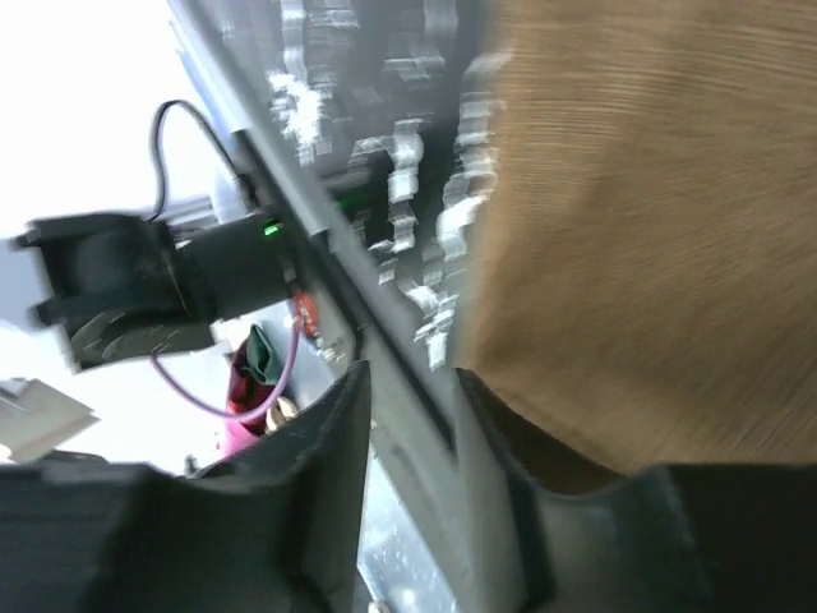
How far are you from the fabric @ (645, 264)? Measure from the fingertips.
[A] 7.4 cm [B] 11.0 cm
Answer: [A]
